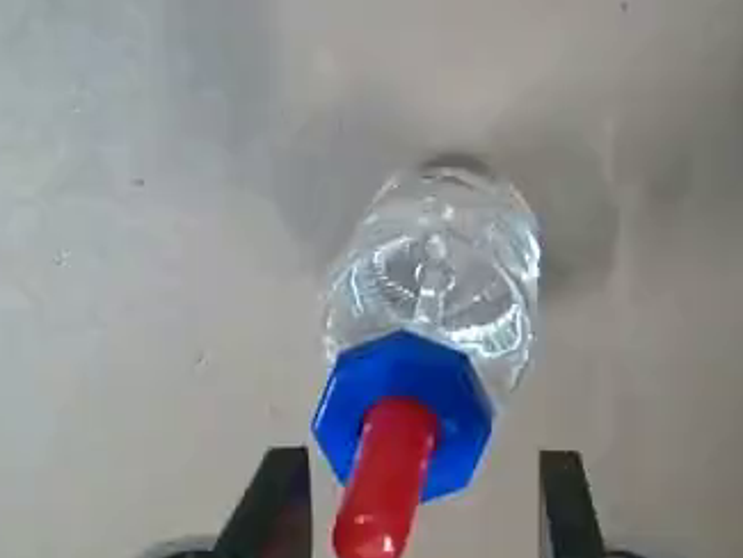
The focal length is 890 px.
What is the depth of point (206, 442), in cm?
30.4
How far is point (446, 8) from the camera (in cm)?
25.7
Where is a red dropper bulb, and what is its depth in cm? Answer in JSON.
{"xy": [398, 428], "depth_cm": 16.8}
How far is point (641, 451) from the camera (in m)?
0.29
